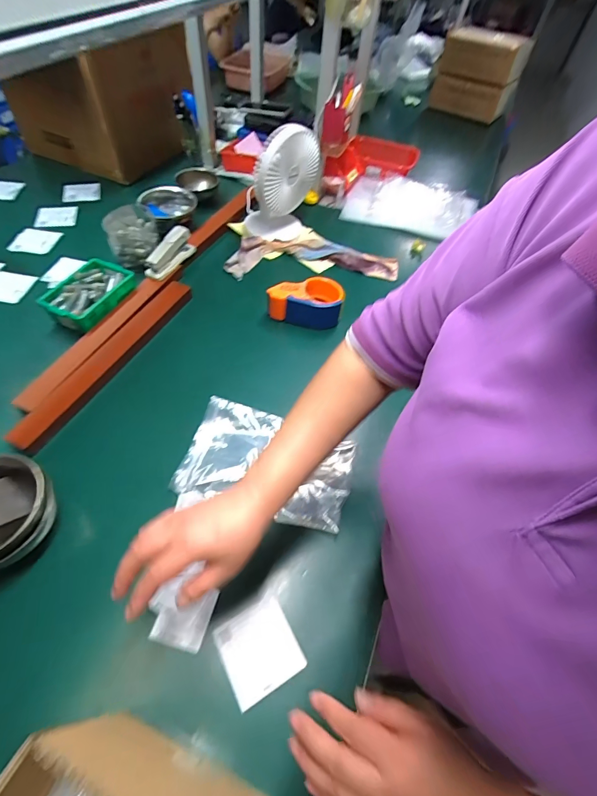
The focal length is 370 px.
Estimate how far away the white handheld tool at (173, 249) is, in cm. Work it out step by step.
Opposite edges: (144, 272), (190, 233)
Physical span parallel to the image plane ≈ 12.0 cm
Apparent span = sqrt((190 - 144)^2 + (272 - 233)^2) = 60 px
Distance = focal length * physical span / apparent span = 370 * 12.0 / 60 = 74.0 cm
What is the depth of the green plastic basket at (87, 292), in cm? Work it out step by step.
Opposite edges: (56, 323), (119, 265)
Physical span parallel to the image plane ≈ 15.9 cm
Apparent span = sqrt((119 - 56)^2 + (323 - 265)^2) = 86 px
Distance = focal length * physical span / apparent span = 370 * 15.9 / 86 = 68.4 cm
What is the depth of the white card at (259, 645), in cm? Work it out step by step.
Opposite edges: (238, 612), (276, 690)
Physical span parallel to the image plane ≈ 9.8 cm
Apparent span = sqrt((276 - 238)^2 + (690 - 612)^2) = 87 px
Distance = focal length * physical span / apparent span = 370 * 9.8 / 87 = 41.7 cm
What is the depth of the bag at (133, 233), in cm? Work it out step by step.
Opposite edges: (132, 203), (132, 270)
Physical span parallel to the image plane ≈ 14.0 cm
Apparent span = 270 - 203 = 67 px
Distance = focal length * physical span / apparent span = 370 * 14.0 / 67 = 77.3 cm
